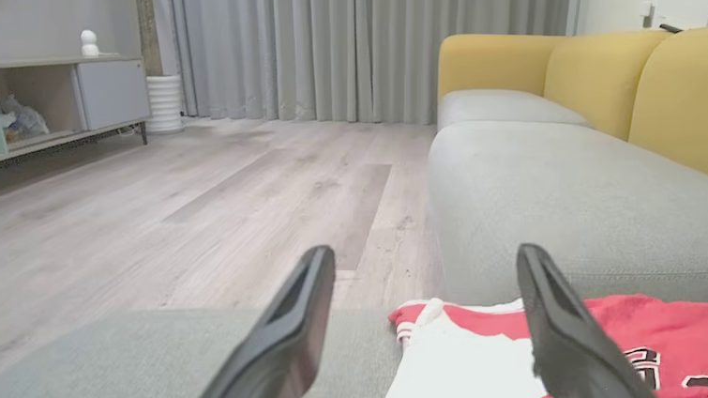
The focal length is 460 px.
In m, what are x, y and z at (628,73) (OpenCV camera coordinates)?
(0.946, -0.438, 1.480)

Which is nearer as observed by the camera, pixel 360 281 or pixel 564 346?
pixel 564 346

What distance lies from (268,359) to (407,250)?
4.349 feet

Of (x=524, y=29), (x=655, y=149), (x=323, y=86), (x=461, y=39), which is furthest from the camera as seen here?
(x=323, y=86)

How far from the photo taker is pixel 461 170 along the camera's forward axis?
3.288 ft

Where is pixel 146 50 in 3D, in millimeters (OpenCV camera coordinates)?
(-1279, -926, 3096)

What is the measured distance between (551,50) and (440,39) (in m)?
1.119

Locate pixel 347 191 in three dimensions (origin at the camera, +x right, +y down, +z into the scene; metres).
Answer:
(-0.023, -0.029, 1.955)

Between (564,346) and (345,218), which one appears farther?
(345,218)

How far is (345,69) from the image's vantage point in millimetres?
3654

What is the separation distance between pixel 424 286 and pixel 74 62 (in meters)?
2.014

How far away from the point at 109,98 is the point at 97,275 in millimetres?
1540

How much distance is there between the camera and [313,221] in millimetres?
1634

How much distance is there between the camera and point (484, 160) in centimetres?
97.9

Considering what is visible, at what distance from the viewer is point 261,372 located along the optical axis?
72 mm

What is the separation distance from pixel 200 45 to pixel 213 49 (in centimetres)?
10.4

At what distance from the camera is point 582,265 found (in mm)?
531

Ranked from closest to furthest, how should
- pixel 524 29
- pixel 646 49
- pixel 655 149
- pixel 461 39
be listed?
pixel 655 149
pixel 646 49
pixel 461 39
pixel 524 29

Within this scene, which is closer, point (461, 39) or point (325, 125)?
point (461, 39)

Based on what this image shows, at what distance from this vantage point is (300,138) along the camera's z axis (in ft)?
10.178

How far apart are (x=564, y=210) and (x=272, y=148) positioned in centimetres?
226.9

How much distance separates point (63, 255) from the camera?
4.657 ft

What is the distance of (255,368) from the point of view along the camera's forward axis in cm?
7.2
